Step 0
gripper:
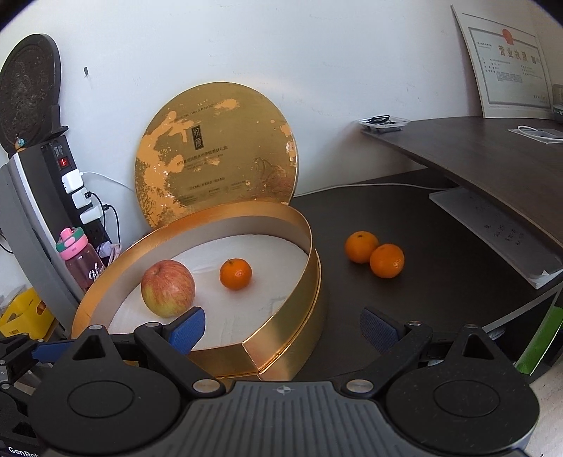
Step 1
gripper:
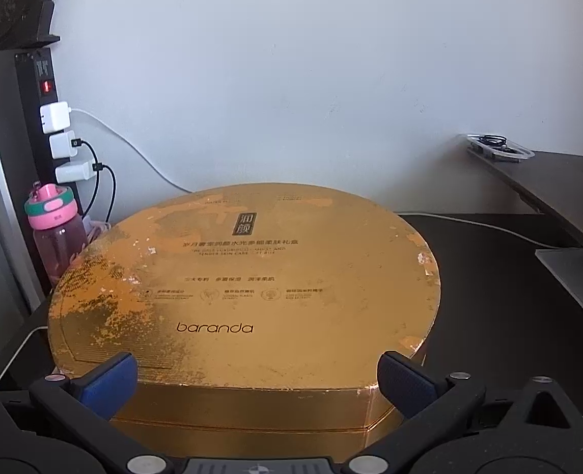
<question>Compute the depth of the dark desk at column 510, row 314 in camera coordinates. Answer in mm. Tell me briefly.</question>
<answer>Roughly 394 mm.</answer>
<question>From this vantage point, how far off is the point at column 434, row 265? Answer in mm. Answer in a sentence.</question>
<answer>The point at column 434, row 265 sits about 312 mm away.</answer>
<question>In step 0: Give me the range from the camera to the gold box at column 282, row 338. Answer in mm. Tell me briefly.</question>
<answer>Roughly 211 mm.</answer>
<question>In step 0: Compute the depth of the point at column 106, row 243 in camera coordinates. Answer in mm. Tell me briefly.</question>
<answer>Maybe 558 mm.</answer>
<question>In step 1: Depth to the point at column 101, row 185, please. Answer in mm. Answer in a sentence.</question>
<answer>It's roughly 663 mm from the lens.</answer>
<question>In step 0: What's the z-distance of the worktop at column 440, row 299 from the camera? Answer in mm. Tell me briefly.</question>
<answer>Somewhere near 260 mm.</answer>
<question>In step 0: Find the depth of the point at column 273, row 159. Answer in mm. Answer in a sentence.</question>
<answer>It's about 452 mm away.</answer>
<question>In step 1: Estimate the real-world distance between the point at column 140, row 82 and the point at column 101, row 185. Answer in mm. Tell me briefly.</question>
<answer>Roughly 216 mm in a straight line.</answer>
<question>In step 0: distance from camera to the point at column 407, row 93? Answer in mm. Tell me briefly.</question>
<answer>Around 487 mm.</answer>
